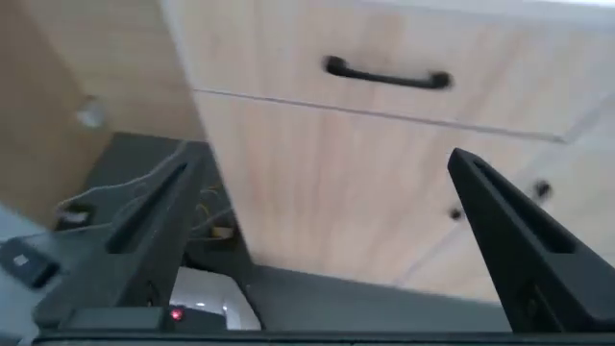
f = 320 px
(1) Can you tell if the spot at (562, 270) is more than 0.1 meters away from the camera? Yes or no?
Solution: no
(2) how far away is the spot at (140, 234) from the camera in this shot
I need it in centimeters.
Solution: 8 centimeters
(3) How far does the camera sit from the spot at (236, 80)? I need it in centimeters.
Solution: 37 centimeters
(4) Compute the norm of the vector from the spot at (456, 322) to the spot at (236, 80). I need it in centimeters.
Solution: 100 centimeters
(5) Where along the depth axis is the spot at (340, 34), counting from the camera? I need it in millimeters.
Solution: 294 millimeters
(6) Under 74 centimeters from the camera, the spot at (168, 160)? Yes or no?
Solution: no
